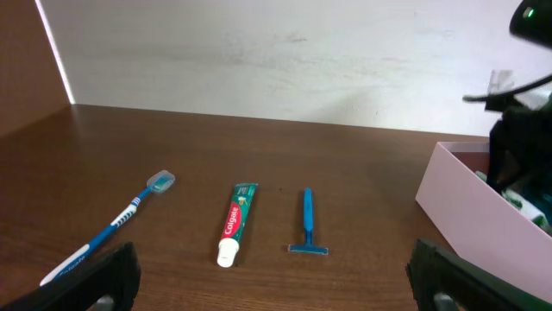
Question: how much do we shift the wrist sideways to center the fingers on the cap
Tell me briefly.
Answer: I'd say 4.9 cm to the left.

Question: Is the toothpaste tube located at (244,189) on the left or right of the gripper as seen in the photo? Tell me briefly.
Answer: The toothpaste tube located at (244,189)? left.

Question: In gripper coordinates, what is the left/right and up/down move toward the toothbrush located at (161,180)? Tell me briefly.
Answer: It's 16.1 cm to the left and 13.1 cm down.

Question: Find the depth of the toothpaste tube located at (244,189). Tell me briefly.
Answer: It's roughly 38.0 cm from the lens.

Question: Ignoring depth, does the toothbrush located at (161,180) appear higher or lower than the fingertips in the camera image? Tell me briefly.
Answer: In the camera image, the toothbrush located at (161,180) appears higher than the fingertips.

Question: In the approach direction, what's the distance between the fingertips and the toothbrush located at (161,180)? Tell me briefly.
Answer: 26.5 cm ahead.

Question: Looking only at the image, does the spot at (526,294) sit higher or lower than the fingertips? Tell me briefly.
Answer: The spot at (526,294) is lower in the image.

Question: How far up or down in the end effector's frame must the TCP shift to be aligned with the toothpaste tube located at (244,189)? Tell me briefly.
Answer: It's 13.6 cm down.

